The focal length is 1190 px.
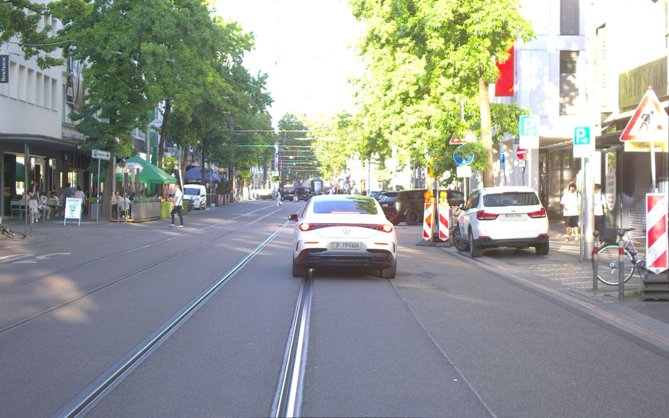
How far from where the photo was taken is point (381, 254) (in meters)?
19.8

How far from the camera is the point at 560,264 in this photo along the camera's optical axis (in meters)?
25.6

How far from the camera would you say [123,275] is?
2100 cm

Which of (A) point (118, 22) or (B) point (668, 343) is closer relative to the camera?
(B) point (668, 343)

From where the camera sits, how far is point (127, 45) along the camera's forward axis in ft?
175

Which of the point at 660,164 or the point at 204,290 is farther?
the point at 660,164

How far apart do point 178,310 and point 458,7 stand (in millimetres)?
21181

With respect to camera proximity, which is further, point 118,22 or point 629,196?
point 118,22

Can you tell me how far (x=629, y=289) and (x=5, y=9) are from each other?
819 inches

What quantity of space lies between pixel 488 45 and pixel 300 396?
2682 centimetres

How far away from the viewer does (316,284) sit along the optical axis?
19.6m

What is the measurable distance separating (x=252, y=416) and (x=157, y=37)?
165ft

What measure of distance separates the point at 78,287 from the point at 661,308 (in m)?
8.57

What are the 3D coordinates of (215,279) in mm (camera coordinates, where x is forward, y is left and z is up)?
(20120, 1973, -1246)

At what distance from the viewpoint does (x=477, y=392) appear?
30.2 feet

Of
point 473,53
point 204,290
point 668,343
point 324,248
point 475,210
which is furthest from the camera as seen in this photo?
point 473,53

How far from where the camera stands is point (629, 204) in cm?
3657

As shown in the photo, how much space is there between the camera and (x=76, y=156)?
214 feet

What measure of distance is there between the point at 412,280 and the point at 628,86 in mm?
16898

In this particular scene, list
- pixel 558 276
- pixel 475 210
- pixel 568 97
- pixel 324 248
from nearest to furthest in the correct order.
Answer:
pixel 324 248 → pixel 558 276 → pixel 475 210 → pixel 568 97

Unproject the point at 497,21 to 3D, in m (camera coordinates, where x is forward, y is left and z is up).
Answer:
(34.15, -4.72, 5.20)

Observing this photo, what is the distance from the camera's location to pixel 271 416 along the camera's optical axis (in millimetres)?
8138

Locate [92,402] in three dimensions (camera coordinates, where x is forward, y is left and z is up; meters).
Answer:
(8.52, 1.71, -1.40)
